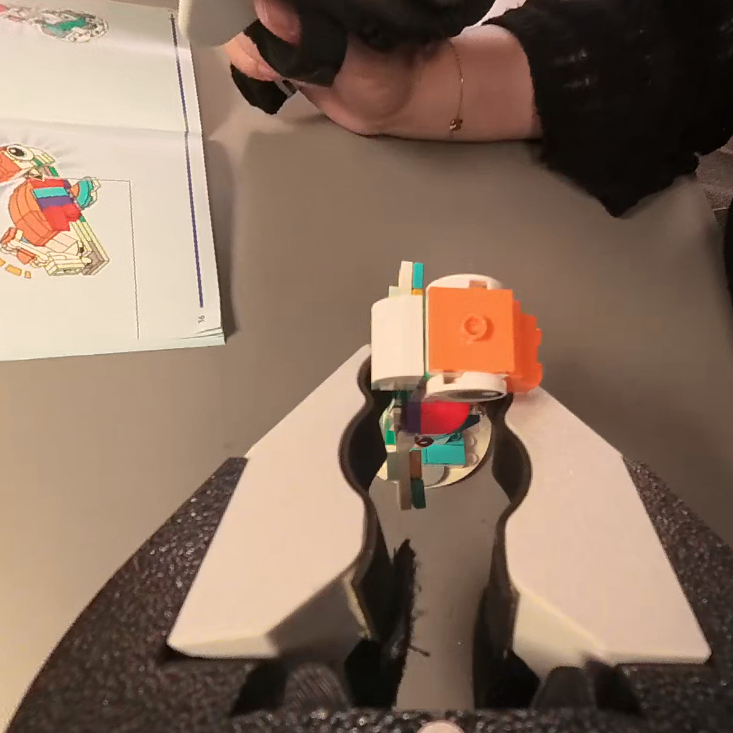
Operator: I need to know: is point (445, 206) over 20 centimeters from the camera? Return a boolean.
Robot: True
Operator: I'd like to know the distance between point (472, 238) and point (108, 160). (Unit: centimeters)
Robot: That's roughly 17.6 centimeters.
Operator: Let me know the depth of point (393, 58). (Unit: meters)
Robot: The camera is 0.261 meters from point (393, 58).
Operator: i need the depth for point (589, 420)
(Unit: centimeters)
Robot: Depth: 22.2 centimeters.
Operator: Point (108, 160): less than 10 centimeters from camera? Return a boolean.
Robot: False
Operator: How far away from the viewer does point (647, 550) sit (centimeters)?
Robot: Estimated at 6.8 centimeters.
